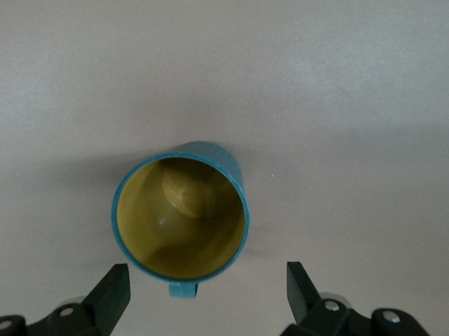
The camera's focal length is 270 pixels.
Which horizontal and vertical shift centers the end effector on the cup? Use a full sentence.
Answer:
Aiming the tool tip at the cup without moving forward requires 29 mm left and 10 mm up.
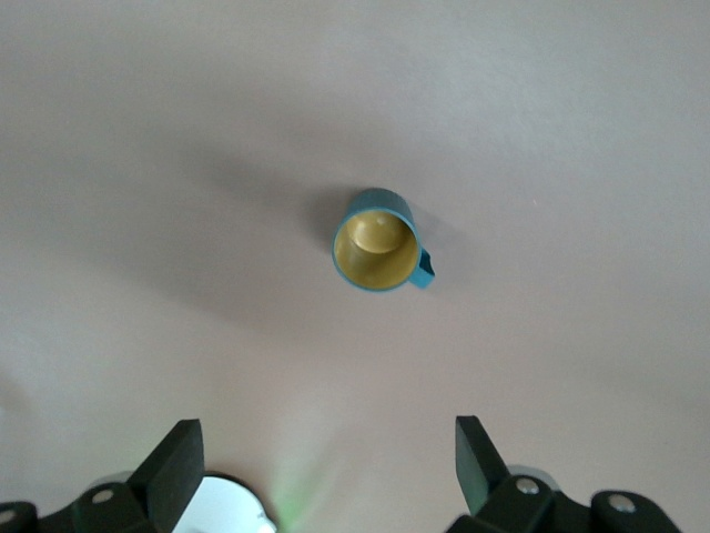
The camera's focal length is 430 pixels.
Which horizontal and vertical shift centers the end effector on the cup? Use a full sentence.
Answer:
Aiming the tool tip at the cup without moving forward requires 37 mm right and 40 mm up.
